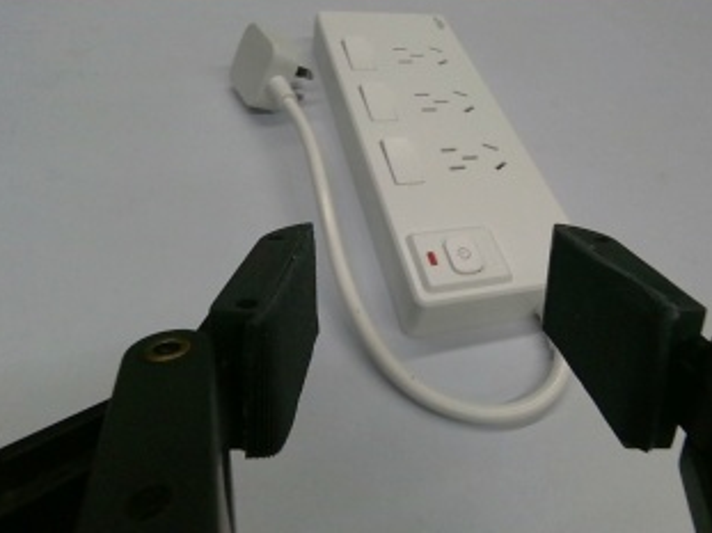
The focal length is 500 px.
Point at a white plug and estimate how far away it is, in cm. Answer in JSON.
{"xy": [269, 58], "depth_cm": 24.9}
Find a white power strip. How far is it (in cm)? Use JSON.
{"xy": [463, 211], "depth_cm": 22.1}
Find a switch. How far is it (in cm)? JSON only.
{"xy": [360, 49], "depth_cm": 28.3}
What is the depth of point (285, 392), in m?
0.08
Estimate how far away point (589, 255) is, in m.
0.09
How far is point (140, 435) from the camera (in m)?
0.06
